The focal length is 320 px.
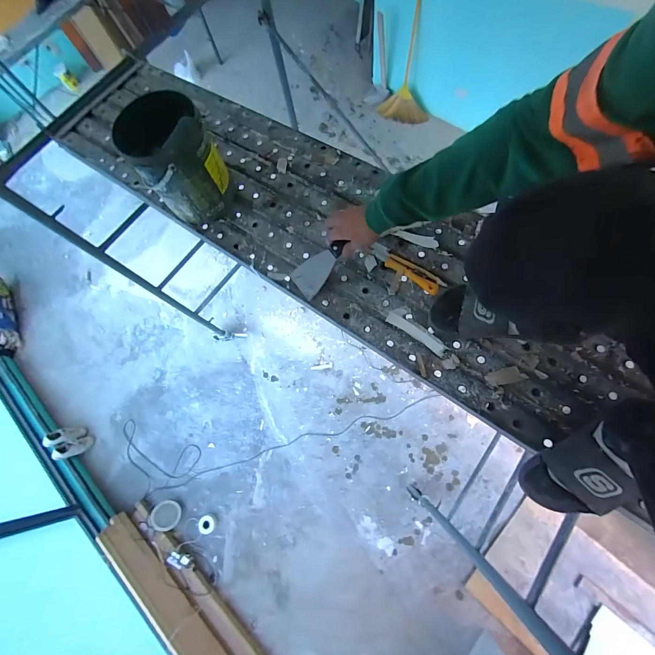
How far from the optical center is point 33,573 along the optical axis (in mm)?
1676

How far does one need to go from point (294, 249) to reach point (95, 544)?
95.91 inches

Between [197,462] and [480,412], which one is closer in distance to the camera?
[480,412]

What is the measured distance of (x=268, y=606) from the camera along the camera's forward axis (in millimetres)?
1984

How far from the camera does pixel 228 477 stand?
227.2 centimetres

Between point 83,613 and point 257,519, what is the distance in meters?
0.954

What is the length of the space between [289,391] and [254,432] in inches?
15.28

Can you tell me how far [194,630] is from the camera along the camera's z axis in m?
1.866

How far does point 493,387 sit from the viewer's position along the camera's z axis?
0.579 meters

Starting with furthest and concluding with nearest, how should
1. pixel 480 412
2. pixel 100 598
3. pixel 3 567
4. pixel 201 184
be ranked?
pixel 100 598
pixel 3 567
pixel 201 184
pixel 480 412

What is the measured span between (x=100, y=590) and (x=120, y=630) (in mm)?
259

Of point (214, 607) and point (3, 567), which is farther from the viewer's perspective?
point (214, 607)

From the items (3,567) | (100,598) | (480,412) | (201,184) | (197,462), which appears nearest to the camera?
(480,412)

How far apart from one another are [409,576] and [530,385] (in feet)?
6.783

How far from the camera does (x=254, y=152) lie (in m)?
0.826

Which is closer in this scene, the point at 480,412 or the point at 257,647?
the point at 480,412

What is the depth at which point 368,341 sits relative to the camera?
0.639 m

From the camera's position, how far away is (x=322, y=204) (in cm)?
74.6

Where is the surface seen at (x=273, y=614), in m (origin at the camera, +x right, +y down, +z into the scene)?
(-0.329, 1.756, 1.965)

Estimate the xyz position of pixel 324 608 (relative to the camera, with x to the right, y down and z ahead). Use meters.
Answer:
(-0.019, 1.718, 1.961)

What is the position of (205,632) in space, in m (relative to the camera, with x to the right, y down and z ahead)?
(-0.712, 1.779, 1.871)

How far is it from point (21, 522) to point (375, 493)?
205.3 cm

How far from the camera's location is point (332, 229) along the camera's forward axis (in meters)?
0.602
